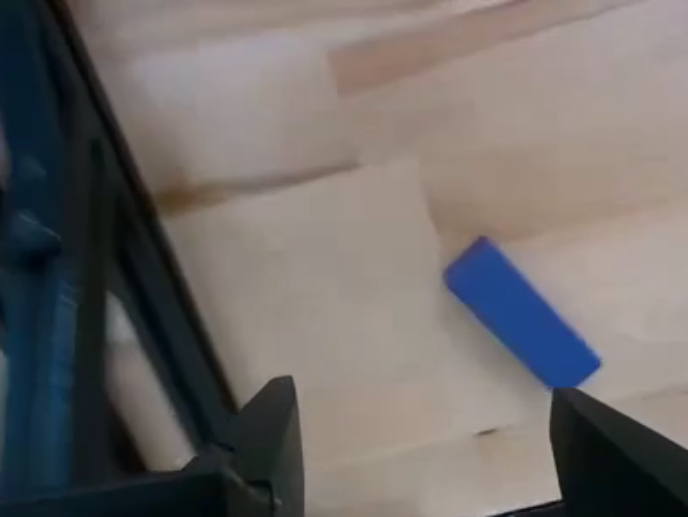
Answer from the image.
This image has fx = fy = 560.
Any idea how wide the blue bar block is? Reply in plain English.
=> The true width of the blue bar block is 0.024 m.
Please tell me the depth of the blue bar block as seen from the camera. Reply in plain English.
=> The camera depth at the blue bar block is 0.227 m.
